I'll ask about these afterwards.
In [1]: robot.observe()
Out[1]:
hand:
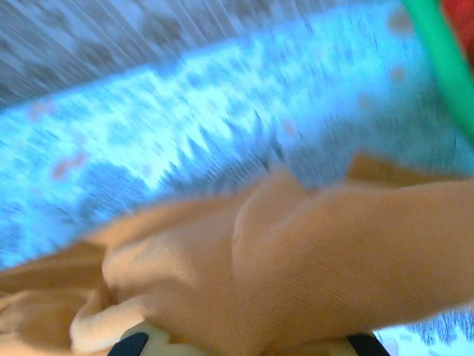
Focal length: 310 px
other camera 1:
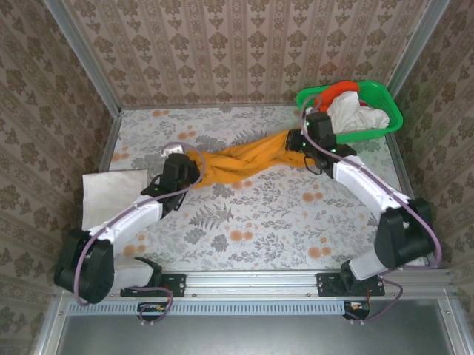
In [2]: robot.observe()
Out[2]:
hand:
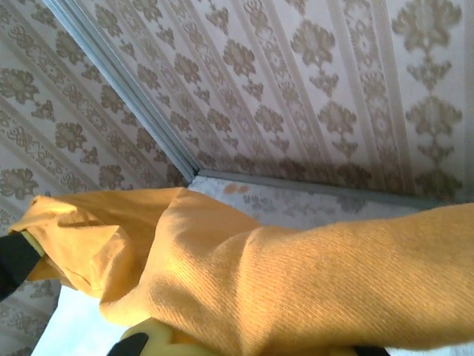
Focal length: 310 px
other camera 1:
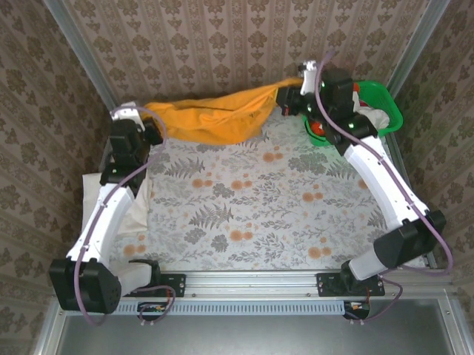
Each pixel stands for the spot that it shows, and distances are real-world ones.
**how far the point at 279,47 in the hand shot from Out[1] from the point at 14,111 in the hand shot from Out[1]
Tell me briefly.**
54.9cm or so.

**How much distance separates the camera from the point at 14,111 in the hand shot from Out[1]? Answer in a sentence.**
The point at 14,111 in the hand shot from Out[1] sits about 61.6cm away.

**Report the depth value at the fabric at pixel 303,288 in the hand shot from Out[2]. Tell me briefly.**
Around 6.5cm.

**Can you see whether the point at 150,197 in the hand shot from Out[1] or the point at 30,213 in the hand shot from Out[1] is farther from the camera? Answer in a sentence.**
My answer is the point at 30,213 in the hand shot from Out[1].

